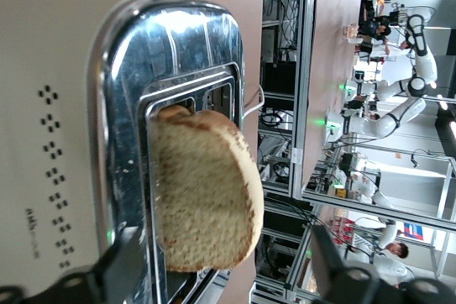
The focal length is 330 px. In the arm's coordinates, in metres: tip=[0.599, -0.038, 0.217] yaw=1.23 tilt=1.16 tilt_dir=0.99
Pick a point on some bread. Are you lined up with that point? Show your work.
Bread: pixel (206, 196)
Going straight down, the gripper lands at: (160, 215)
Gap right in the picture ≈ 0.017 m
Gap up in the picture ≈ 0.007 m
Picture right, in the arm's axes = (cos(yaw), sin(yaw)) = (cos(1.23), sin(1.23)) = (0.334, 0.942)
Picture up, in the arm's axes = (-sin(yaw), cos(yaw)) = (-0.942, 0.334)
Move = gap right · picture right + gap up · picture up = 0.017 · (0.334, 0.942) + 0.007 · (-0.942, 0.334) = (-0.001, 0.018) m
Target = tip + move = (0.599, -0.038) + (-0.001, 0.018) = (0.598, -0.020) m
Distance to move = √((-0.001)² + 0.018²) = 0.018 m
Lined up (within 0.02 m)? 0.018 < 0.02, so yes
